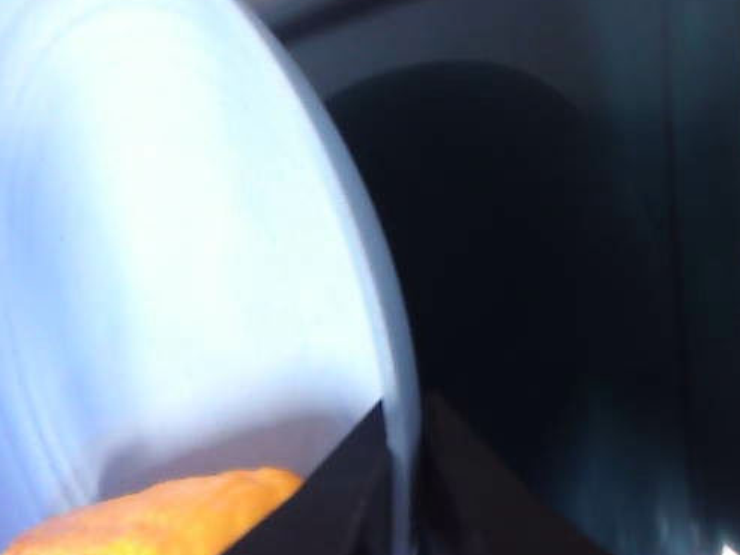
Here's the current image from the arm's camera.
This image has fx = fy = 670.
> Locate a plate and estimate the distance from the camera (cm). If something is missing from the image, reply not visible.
(143,225), 18 cm
